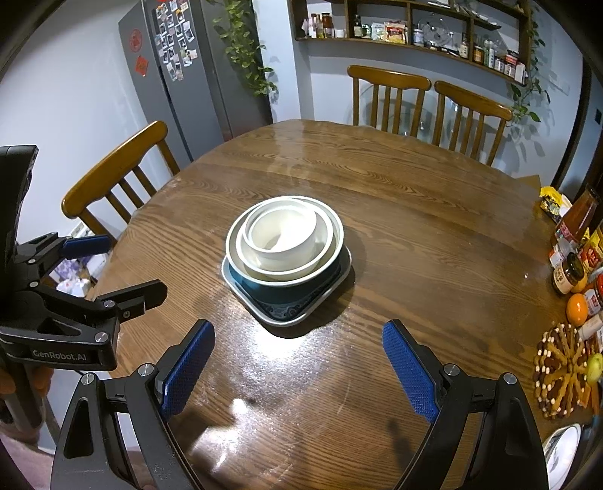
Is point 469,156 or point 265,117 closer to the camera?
point 469,156

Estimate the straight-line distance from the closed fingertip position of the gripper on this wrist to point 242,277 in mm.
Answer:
135

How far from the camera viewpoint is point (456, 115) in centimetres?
82.6

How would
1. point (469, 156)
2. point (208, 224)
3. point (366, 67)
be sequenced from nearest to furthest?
point (208, 224)
point (366, 67)
point (469, 156)

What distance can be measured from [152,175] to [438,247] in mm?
2099

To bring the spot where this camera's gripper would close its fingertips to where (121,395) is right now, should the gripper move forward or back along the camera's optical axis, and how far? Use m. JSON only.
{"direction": "back", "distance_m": 0.073}

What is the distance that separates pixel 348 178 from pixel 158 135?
2.070 ft

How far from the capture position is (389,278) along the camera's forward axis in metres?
0.299

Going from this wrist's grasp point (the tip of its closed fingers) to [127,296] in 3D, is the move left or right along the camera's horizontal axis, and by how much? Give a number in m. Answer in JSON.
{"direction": "left", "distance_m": 0.102}

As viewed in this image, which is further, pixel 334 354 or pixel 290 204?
pixel 290 204

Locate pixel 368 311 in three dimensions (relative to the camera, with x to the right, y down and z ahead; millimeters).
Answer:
(86, 66, 275)

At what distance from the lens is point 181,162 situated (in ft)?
4.924

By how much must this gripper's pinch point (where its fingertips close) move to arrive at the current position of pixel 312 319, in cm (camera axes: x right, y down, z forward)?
(1.5, 3.8, 14.7)

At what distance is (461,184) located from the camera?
1.357 ft

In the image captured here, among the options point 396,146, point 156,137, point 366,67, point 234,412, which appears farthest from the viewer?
point 366,67

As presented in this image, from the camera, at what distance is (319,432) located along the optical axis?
19.4cm

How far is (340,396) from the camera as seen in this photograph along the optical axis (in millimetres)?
217

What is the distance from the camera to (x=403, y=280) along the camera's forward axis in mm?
295

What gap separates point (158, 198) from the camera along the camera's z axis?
1.594 feet

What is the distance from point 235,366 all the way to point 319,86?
5.219ft

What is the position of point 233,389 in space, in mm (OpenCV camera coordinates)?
(-77, 152, 230)

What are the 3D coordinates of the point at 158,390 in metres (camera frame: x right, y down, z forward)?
(-0.052, 0.049, 0.064)

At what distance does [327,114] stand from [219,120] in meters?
0.725

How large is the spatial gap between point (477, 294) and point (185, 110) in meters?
1.582

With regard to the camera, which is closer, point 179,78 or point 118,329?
point 118,329

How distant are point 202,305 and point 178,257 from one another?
4.48 inches

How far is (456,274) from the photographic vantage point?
0.288 m
